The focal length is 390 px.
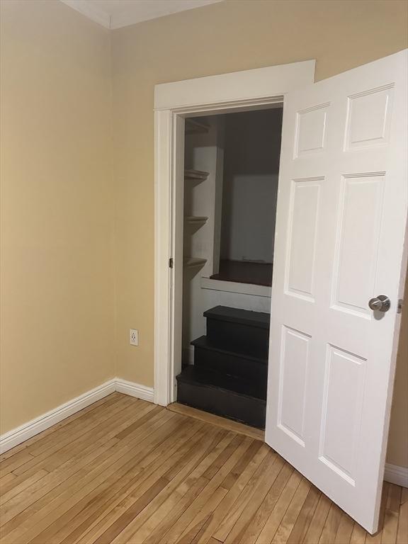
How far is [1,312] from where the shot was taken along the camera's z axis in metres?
2.08

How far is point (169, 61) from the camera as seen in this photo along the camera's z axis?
7.79ft

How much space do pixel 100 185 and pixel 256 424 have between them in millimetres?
1870

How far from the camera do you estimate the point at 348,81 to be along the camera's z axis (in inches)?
65.0

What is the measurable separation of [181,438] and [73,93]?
2.19 metres

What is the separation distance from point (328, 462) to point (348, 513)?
0.21 m

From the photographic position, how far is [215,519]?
5.65 feet

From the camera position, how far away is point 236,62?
215 cm

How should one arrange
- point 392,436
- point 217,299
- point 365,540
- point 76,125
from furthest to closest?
1. point 217,299
2. point 76,125
3. point 392,436
4. point 365,540

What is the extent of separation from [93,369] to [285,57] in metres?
2.28

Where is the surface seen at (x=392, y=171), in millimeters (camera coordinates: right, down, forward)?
(720, -385, 1483)

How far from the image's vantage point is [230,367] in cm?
274

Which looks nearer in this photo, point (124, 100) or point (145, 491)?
point (145, 491)

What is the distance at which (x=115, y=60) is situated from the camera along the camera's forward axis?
2.56m

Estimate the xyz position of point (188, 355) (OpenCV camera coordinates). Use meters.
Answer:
(-0.13, 0.74, 3.41)

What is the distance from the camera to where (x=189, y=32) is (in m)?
2.27

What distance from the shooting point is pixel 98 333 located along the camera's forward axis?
2740 mm

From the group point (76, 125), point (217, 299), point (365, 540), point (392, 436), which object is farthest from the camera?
point (217, 299)

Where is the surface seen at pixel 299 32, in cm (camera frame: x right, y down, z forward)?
(48, -121, 197)

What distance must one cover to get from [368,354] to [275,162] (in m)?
3.03

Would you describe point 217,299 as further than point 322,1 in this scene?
Yes

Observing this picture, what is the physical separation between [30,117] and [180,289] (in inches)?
53.9

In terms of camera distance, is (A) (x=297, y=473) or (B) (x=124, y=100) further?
(B) (x=124, y=100)
